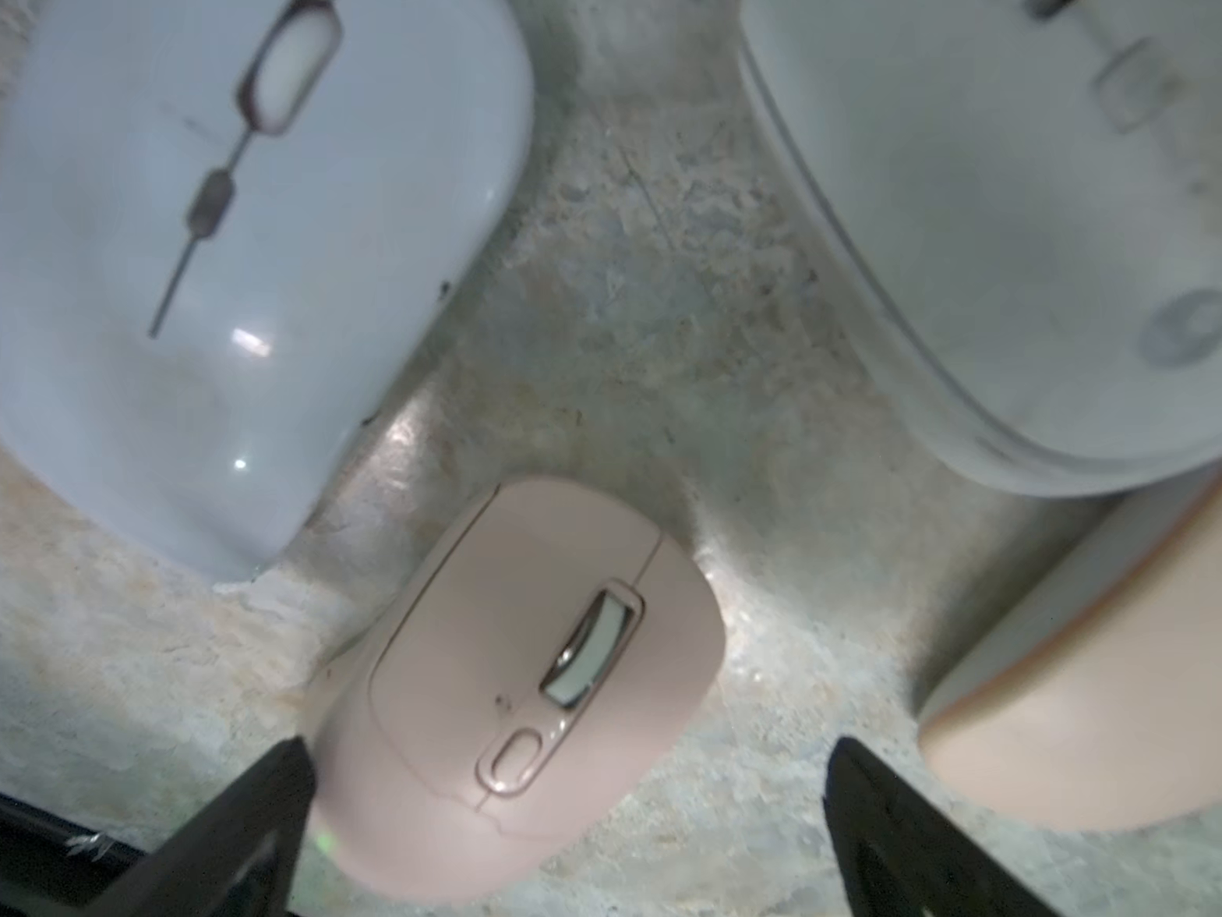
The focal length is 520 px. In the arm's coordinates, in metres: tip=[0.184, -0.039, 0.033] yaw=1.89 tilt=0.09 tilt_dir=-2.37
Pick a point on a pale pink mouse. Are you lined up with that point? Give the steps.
Pale pink mouse: at (516, 695)
Going straight down, the gripper lands at: (566, 756)
Error right in the image ≈ -0.008 m
Error up in the image ≈ 0.014 m
Image right, in the arm's axes = (cos(yaw), sin(yaw)) = (cos(1.89), sin(1.89)) = (-0.314, 0.949)
Image up, in the arm's axes = (-sin(yaw), cos(yaw)) = (-0.949, -0.314)
Move = error right × image right + error up × image up = -0.008 × (-0.314, 0.949) + 0.014 × (-0.949, -0.314) = (-0.011, -0.012) m
New position = tip + move = (0.184, -0.039) + (-0.011, -0.012) = (0.173, -0.051) m
Length of the move = √((-0.011)² + (-0.012)²) = 0.016 m
Lined up (within 0.02 m)? 0.016 < 0.02, so yes
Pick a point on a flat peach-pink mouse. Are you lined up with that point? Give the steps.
Flat peach-pink mouse: at (1124, 671)
Going straight down, the gripper lands at: (566, 756)
Error right in the image ≈ 0.101 m
Error up in the image ≈ 0.014 m
Image right, in the arm's axes = (cos(yaw), sin(yaw)) = (cos(1.89), sin(1.89)) = (-0.314, 0.949)
Image up, in the arm's axes = (-sin(yaw), cos(yaw)) = (-0.949, -0.314)
Move = error right × image right + error up × image up = 0.101 × (-0.314, 0.949) + 0.014 × (-0.949, -0.314) = (-0.045, 0.091) m
New position = tip + move = (0.184, -0.039) + (-0.045, 0.091) = (0.139, 0.052) m
Length of the move = √((-0.045)² + 0.091²) = 0.102 m
Lined up (within 0.02 m)? 0.102 ≥ 0.02, so no
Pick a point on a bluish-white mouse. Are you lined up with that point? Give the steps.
Bluish-white mouse: at (249, 250)
Going straight down, the gripper lands at: (566, 756)
Error right in the image ≈ -0.041 m
Error up in the image ≈ 0.081 m
Image right, in the arm's axes = (cos(yaw), sin(yaw)) = (cos(1.89), sin(1.89)) = (-0.314, 0.949)
Image up, in the arm's axes = (-sin(yaw), cos(yaw)) = (-0.949, -0.314)
Move = error right × image right + error up × image up = -0.041 × (-0.314, 0.949) + 0.081 × (-0.949, -0.314) = (-0.064, -0.064) m
New position = tip + move = (0.184, -0.039) + (-0.064, -0.064) = (0.120, -0.103) m
Length of the move = √((-0.064)² + (-0.064)²) = 0.091 m
Lined up (within 0.02 m)? 0.091 ≥ 0.02, so no
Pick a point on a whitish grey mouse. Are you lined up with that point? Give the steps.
Whitish grey mouse: at (1042, 225)
Going straight down, the gripper lands at: (566, 756)
Error right in the image ≈ 0.056 m
Error up in the image ≈ 0.084 m
Image right, in the arm's axes = (cos(yaw), sin(yaw)) = (cos(1.89), sin(1.89)) = (-0.314, 0.949)
Image up, in the arm's axes = (-sin(yaw), cos(yaw)) = (-0.949, -0.314)
Move = error right × image right + error up × image up = 0.056 × (-0.314, 0.949) + 0.084 × (-0.949, -0.314) = (-0.097, 0.027) m
New position = tip + move = (0.184, -0.039) + (-0.097, 0.027) = (0.087, -0.012) m
Length of the move = √((-0.097)² + 0.027²) = 0.101 m
Lined up (within 0.02 m)? 0.101 ≥ 0.02, so no
